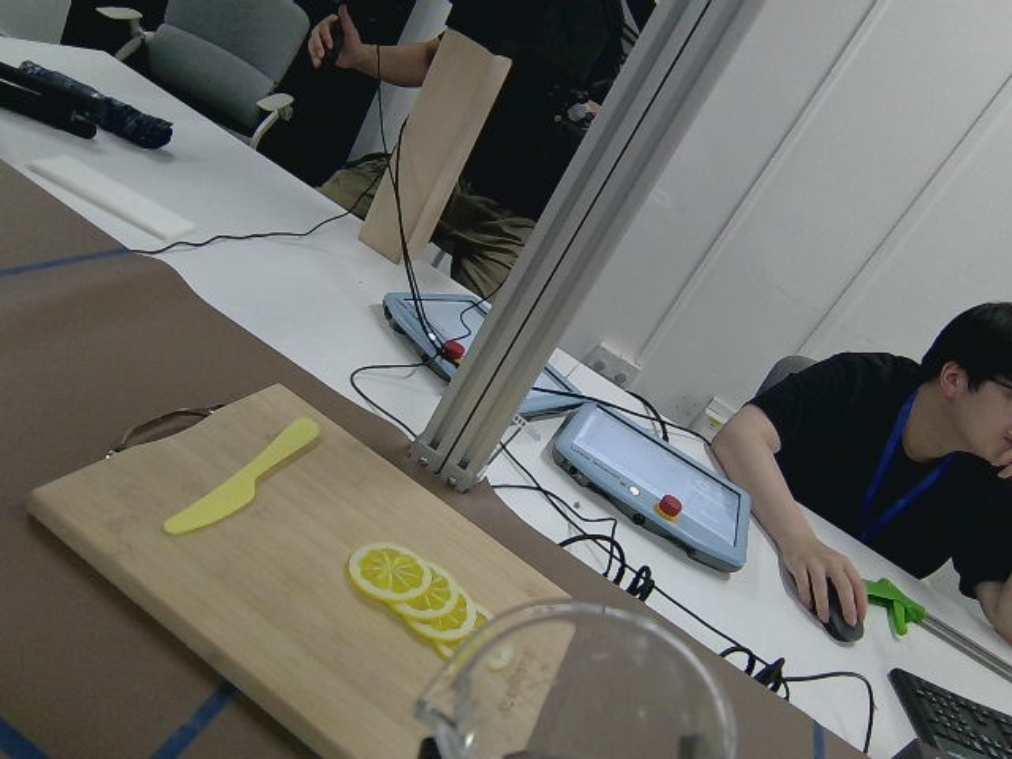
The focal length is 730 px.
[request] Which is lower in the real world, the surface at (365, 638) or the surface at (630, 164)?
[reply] surface at (365, 638)
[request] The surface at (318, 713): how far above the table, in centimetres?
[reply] 1.7
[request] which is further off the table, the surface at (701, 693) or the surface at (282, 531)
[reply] surface at (701, 693)
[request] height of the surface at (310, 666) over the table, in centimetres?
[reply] 1.7
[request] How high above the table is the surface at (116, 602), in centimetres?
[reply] 0.0
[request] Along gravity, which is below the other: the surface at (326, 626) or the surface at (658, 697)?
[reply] surface at (326, 626)
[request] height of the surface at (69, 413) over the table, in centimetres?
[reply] 0.0
